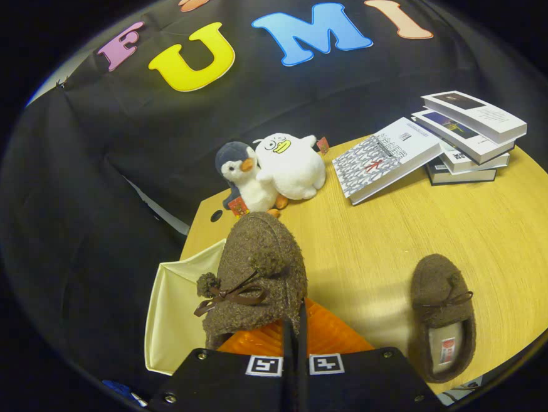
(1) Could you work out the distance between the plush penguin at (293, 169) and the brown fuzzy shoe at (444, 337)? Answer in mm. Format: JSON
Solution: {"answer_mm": 483}
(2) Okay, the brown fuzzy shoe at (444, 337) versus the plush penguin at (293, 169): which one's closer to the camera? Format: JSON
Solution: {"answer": "brown fuzzy shoe"}
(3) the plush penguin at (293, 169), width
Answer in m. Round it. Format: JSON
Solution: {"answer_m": 0.15}
